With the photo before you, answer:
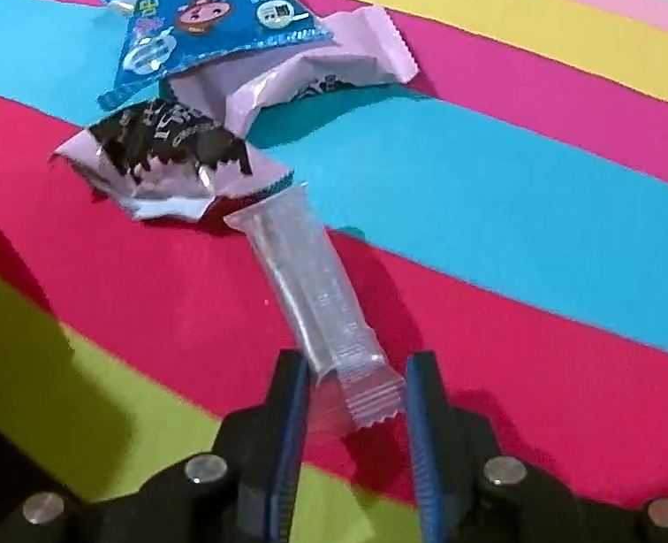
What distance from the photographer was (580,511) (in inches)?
2.70

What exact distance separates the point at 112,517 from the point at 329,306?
0.221 feet

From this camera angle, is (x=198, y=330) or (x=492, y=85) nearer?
(x=198, y=330)

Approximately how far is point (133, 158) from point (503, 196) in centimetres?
11.9

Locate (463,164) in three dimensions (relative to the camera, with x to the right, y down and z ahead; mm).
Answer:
(43, -35, 174)

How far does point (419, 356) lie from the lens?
4.54 inches

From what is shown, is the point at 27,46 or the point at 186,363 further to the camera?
the point at 27,46

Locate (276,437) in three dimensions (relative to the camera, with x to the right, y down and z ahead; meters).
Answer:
(-0.010, 0.029, 0.093)

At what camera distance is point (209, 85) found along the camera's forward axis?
0.165 metres

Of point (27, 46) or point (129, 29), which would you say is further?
point (27, 46)

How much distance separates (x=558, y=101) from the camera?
7.21 inches

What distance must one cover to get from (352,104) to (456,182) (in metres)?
0.047

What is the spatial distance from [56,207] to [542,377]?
16.9cm

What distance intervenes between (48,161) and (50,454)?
0.357 feet

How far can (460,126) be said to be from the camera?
0.181m

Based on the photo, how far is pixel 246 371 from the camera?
149 millimetres

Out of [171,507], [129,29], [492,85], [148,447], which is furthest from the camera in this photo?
[492,85]

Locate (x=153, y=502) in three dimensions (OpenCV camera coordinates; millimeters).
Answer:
(-27, 35, 73)

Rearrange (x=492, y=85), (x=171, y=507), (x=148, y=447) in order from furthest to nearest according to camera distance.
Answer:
(x=492, y=85) > (x=148, y=447) > (x=171, y=507)

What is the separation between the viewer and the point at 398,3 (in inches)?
8.28

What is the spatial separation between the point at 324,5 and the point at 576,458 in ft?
0.642

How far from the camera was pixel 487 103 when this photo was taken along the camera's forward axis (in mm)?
184

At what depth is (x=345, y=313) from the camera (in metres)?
0.123
